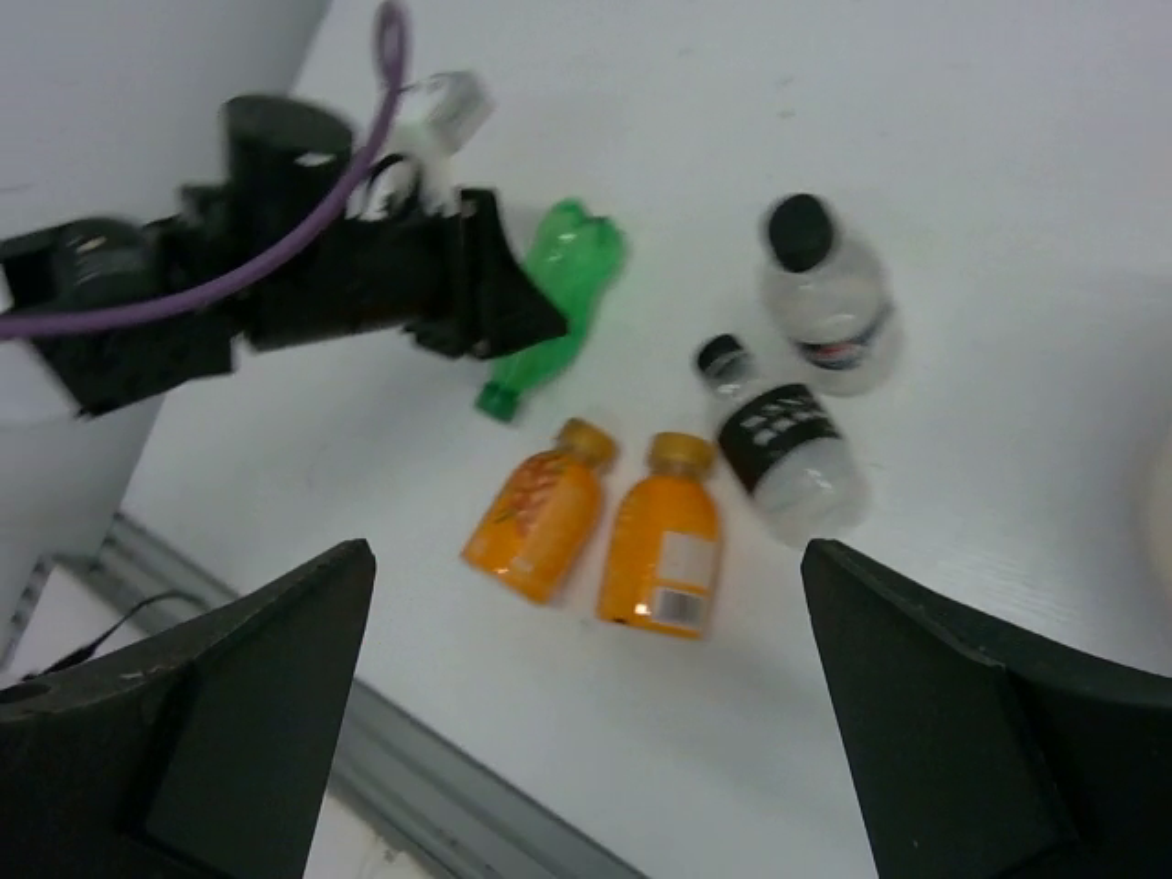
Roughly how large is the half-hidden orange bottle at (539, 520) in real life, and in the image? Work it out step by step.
Actual size ≈ 11.3 cm
Opposite edges: (503, 582), (595, 427)
Apparent size = √((595 - 503)² + (582 - 427)²) = 180 px
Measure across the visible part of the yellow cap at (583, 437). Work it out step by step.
Actual size ≈ 3.7 cm
Opposite edges: (563, 426), (612, 455)
Apparent size = √((612 - 563)² + (455 - 426)²) = 57 px
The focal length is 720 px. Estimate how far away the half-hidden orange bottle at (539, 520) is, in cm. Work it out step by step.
Distance from the camera = focal length · actual size / apparent size = 720 · 11.3 / 180 = 45.2 cm
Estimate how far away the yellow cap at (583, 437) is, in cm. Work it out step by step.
Distance from the camera = focal length · actual size / apparent size = 720 · 3.7 / 57 = 46.7 cm
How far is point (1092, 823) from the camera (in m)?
0.064
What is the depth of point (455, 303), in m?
0.414
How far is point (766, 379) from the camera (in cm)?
45.2
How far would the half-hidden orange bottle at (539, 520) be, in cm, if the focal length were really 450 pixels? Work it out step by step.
Distance from the camera = focal length · actual size / apparent size = 450 · 11.3 / 180 = 28.2 cm
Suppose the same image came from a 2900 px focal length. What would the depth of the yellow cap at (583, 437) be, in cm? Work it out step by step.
Distance from the camera = focal length · actual size / apparent size = 2900 · 3.7 / 57 = 188.2 cm
